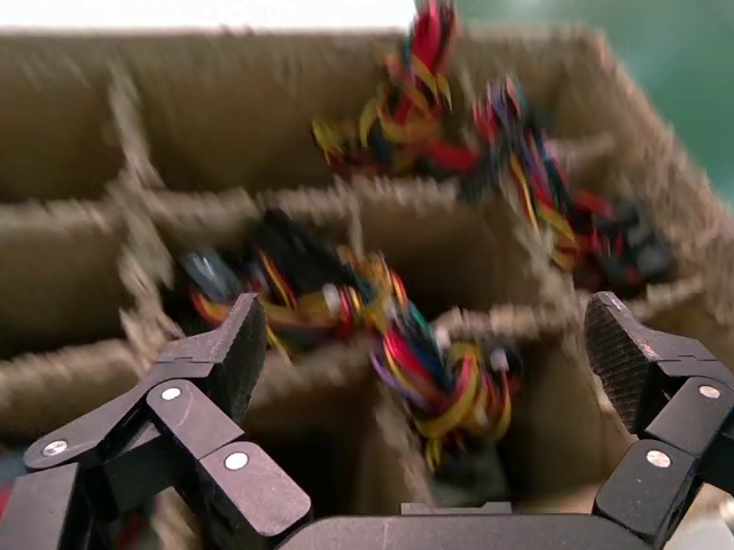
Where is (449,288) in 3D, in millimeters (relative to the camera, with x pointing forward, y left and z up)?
(312, -52, -8)

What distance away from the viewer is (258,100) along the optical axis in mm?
282

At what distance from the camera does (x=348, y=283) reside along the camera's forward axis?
0.22 m

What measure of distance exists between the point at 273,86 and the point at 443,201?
0.11 meters

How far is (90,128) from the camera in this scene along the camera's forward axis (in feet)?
0.86

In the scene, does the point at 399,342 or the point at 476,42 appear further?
the point at 476,42

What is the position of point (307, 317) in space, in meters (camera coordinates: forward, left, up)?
(0.206, 0.024, -0.018)

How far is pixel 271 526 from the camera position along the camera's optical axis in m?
0.07

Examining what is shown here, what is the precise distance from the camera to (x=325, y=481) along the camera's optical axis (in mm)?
274

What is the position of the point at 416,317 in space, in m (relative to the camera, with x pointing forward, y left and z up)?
(0.208, -0.021, -0.018)

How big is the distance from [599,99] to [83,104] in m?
0.29

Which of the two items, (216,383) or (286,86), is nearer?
(216,383)

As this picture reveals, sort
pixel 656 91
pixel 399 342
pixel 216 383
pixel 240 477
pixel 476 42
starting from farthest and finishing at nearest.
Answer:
pixel 656 91
pixel 476 42
pixel 399 342
pixel 216 383
pixel 240 477

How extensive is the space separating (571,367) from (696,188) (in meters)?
0.13

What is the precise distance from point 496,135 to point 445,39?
0.189 feet

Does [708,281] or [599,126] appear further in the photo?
[599,126]

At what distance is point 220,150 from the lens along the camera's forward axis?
303 mm

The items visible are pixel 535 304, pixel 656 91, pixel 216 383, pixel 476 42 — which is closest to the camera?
pixel 216 383

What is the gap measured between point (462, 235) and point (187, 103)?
0.17m

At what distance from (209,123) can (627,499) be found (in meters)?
0.28

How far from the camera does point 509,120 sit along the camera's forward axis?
256 mm

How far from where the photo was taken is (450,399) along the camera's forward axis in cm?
20.3

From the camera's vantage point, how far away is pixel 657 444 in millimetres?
81
